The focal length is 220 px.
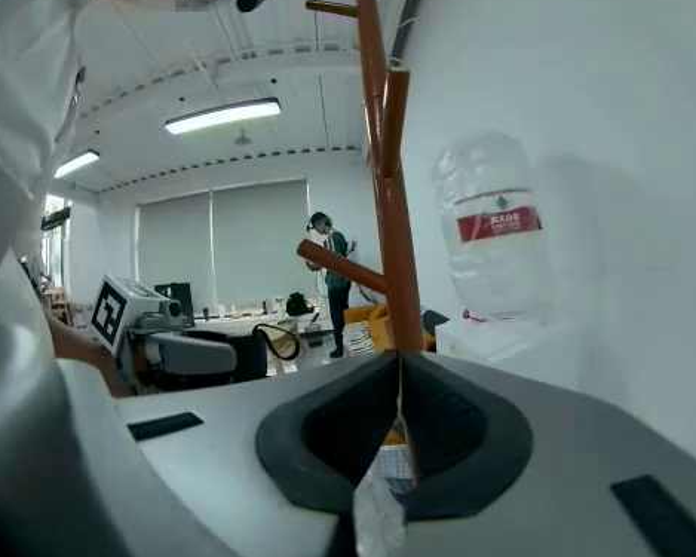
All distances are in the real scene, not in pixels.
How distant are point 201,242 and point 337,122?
2.87 meters

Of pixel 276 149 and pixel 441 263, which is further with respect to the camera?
pixel 276 149

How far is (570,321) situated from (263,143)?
364.2 cm

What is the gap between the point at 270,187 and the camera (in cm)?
338.7

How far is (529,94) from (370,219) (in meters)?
3.04

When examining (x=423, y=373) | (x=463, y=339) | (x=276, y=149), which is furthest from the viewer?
(x=276, y=149)

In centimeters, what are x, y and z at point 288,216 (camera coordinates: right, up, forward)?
(-95.1, 94.7, 346.2)

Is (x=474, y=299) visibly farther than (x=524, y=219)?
Yes

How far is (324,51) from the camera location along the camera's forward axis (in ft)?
4.49

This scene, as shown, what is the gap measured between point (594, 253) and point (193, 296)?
4641mm

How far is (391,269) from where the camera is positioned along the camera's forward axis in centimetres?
20.7

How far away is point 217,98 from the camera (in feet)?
5.89

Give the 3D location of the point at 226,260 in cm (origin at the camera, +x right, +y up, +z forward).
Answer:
(-197.1, 23.7, 356.3)

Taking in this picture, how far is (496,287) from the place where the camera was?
440 millimetres

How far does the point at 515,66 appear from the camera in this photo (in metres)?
0.37

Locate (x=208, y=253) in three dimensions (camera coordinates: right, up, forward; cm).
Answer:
(-230.2, 34.4, 355.1)

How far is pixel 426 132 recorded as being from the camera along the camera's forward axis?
1162 mm

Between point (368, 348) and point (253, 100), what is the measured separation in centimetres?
232.3

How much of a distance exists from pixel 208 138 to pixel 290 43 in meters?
1.84

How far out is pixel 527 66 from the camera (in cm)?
32.8

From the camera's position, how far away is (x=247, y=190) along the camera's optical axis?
3393 millimetres

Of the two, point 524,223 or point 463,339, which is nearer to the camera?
point 524,223

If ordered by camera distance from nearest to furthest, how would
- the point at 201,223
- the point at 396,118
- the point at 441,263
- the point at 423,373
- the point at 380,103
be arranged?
the point at 423,373 → the point at 396,118 → the point at 380,103 → the point at 441,263 → the point at 201,223
